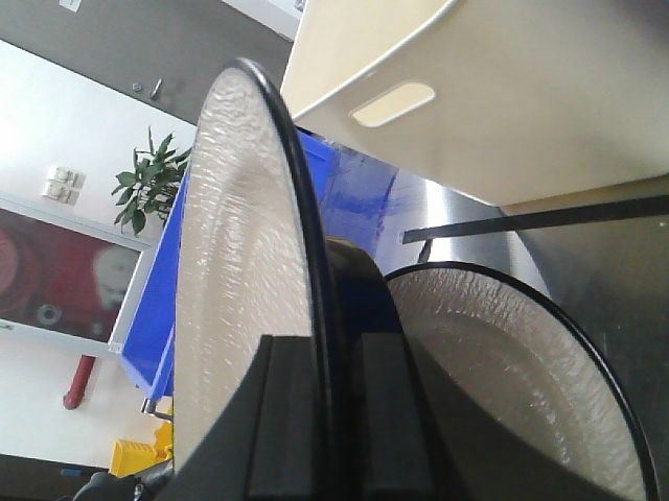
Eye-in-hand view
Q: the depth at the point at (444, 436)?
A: 7.6 centimetres
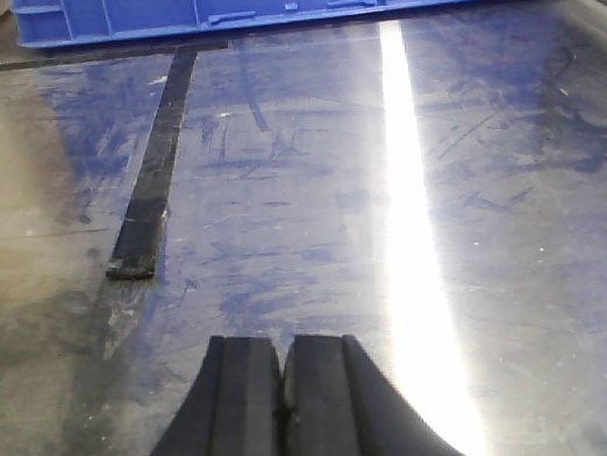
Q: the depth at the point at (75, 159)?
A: 30.8 centimetres
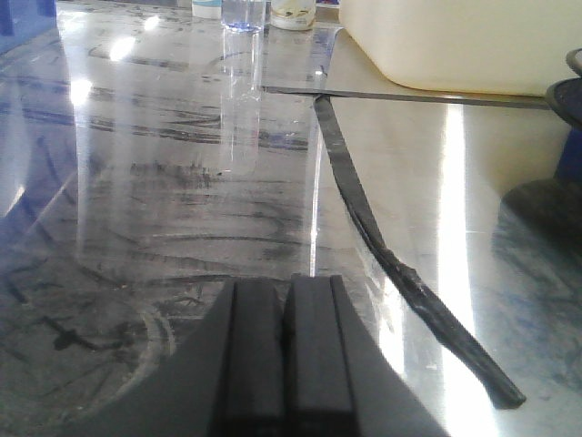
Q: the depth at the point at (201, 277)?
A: 19.6 centimetres
